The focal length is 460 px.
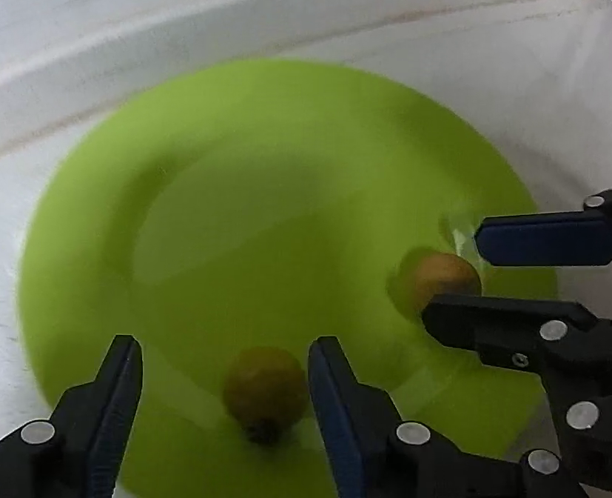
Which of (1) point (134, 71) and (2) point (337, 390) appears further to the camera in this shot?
(1) point (134, 71)

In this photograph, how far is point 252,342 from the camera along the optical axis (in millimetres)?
164

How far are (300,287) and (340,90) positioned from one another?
0.362ft

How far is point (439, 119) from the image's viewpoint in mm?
220

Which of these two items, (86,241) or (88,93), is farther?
(88,93)

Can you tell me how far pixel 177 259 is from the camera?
0.18 metres

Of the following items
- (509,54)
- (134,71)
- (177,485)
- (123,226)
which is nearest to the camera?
(177,485)

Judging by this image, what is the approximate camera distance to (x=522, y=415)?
5.59 inches

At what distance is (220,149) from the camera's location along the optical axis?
0.694 feet

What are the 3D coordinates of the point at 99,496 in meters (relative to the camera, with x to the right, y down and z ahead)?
(-0.035, 0.045, 0.067)

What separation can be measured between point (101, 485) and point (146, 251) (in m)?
0.12

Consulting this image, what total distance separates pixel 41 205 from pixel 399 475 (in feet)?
0.56

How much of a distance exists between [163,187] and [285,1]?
5.63 inches

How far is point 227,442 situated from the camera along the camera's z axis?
13.7 centimetres

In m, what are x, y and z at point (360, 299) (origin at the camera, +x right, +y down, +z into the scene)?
(0.022, 0.020, 0.178)

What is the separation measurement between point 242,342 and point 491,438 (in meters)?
0.10

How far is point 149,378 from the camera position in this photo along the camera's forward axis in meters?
0.15

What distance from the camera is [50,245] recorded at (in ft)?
0.53

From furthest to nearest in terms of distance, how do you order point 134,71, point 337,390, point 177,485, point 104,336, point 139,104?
point 134,71
point 139,104
point 104,336
point 177,485
point 337,390

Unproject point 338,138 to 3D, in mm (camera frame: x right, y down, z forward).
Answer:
(17, -54, 222)

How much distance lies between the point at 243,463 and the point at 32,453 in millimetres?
80

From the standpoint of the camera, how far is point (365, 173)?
0.698ft

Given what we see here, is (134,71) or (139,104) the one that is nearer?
(139,104)
